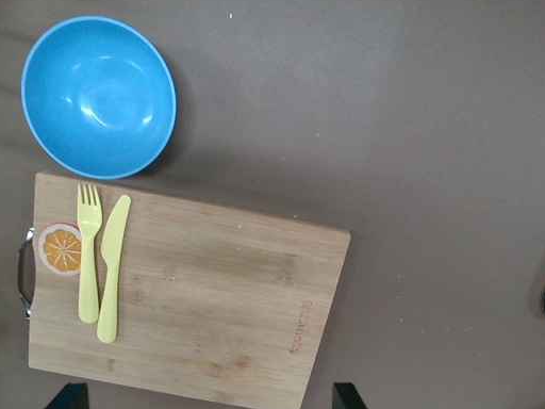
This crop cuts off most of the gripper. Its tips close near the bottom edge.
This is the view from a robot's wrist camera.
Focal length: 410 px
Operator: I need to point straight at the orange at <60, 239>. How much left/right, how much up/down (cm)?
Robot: Adjust 17.7 centimeters left and 3.5 centimeters up.
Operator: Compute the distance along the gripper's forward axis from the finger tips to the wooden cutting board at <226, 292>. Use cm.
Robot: Roughly 28.5 centimeters.
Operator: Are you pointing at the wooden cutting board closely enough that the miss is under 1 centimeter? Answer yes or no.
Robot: no
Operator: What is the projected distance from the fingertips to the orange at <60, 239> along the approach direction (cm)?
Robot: About 27.3 centimeters, forward only.
